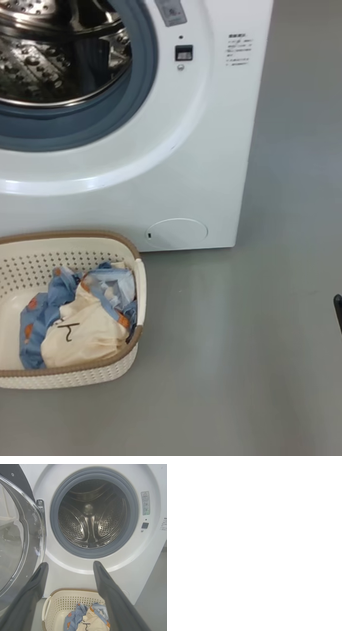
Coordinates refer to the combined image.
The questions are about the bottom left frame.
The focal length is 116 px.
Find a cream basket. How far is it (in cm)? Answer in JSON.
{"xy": [60, 607], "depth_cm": 55.3}
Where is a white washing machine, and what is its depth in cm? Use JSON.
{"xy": [148, 561], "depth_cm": 47.0}
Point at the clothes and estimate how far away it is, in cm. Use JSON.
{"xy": [88, 619], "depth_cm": 45.4}
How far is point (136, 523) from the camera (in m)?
0.425
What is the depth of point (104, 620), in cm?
43.5
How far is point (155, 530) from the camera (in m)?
0.414
